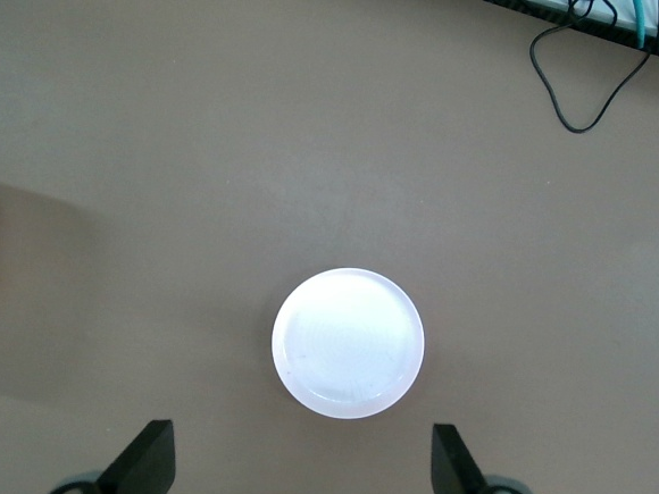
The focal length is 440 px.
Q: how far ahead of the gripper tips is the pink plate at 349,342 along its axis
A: 37.6 centimeters
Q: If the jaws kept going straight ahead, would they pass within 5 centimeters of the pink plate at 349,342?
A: nope
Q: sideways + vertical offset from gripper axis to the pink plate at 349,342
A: right 3.1 centimeters / down 6.9 centimeters
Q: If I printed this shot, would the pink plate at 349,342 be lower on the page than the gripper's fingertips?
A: nope
